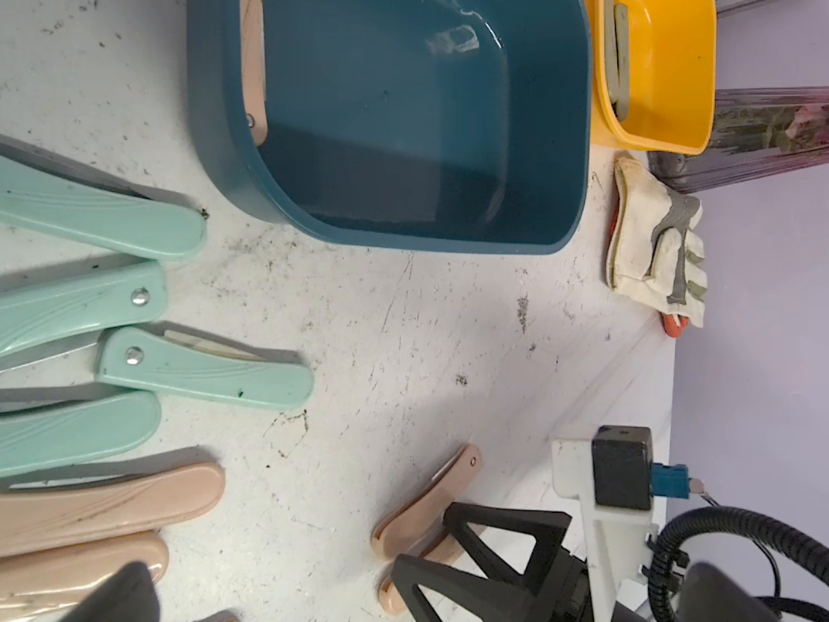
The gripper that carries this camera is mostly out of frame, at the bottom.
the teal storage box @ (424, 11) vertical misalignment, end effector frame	9.0 cm up
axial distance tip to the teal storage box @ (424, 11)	29.5 cm
